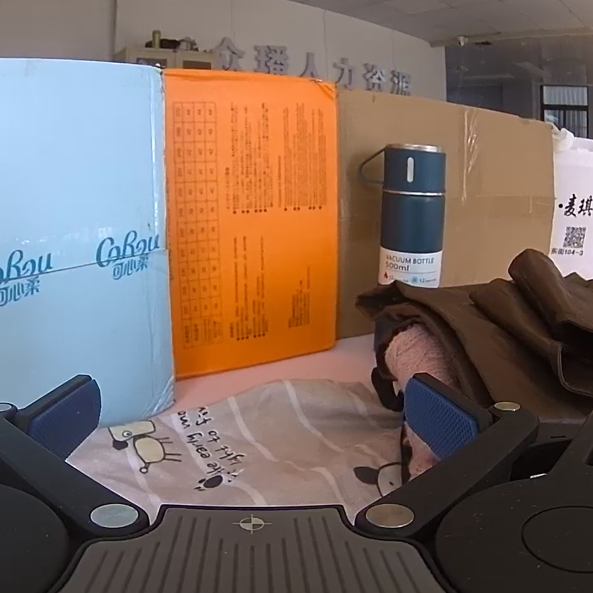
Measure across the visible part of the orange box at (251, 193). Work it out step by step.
Actual span ~ 28.3 cm
Edges: (250, 72), (254, 365)
Span in the image = sqrt((254 - 250)**2 + (365 - 72)**2) = 293 px
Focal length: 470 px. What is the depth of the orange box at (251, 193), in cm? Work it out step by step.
Depth = focal length * actual span / span in the image = 470 * 28.3 / 293 = 45.4 cm
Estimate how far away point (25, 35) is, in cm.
316.0
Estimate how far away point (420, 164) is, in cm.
41.7
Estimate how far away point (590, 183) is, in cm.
66.3
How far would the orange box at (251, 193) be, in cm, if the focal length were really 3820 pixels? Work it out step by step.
Depth = focal length * actual span / span in the image = 3820 * 28.3 / 293 = 369.0 cm
